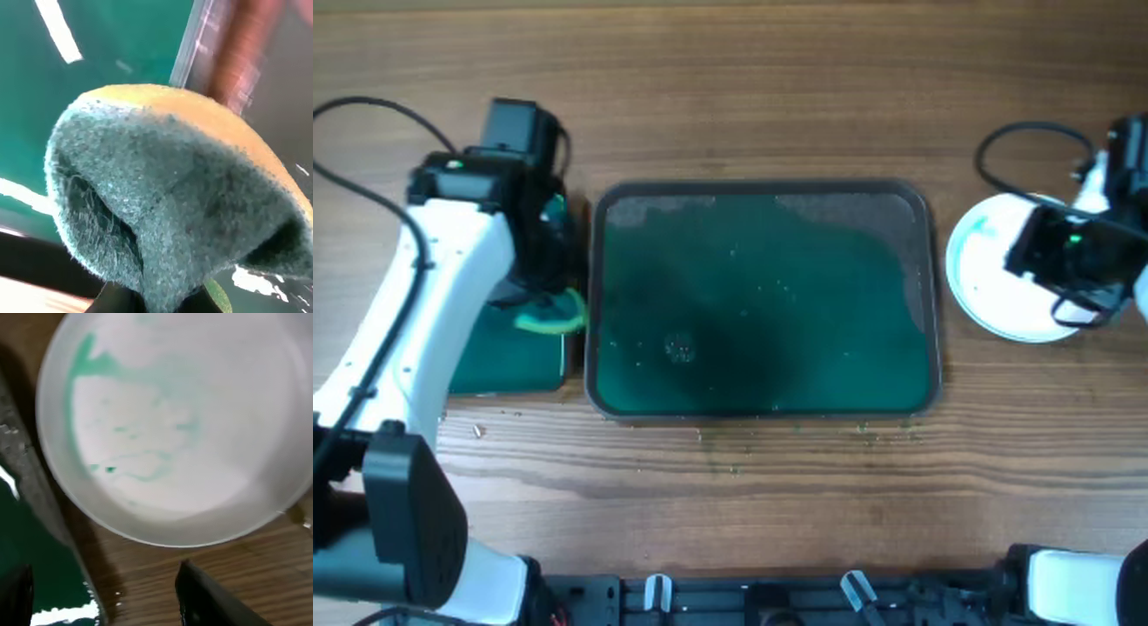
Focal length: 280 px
Query: Camera distance of the surface at [295, 417] (centimeters)? Round it.
Result: ~21 centimeters
Query: Find the real distance, not the image one, between the surface at [87, 412] and the white plate at [196, 427]. Measure in centimeters. Round it.
Result: ~8 centimeters
Query: What distance is the surface at [87, 412] from the camera at (centimeters)? Round it.
Result: ~21 centimeters
Query: I'm checking: the white plate at [196, 427] further than 9.4 centimeters from the camera?
Result: yes
Query: how far between the surface at [36, 349] and the surface at [149, 558]
Measure in centimeters. Round it.
Result: ~19 centimeters
Query: Checking: how far is the surface at [167, 464] from my camera right now (centimeters)? Round it.
Result: ~22 centimeters
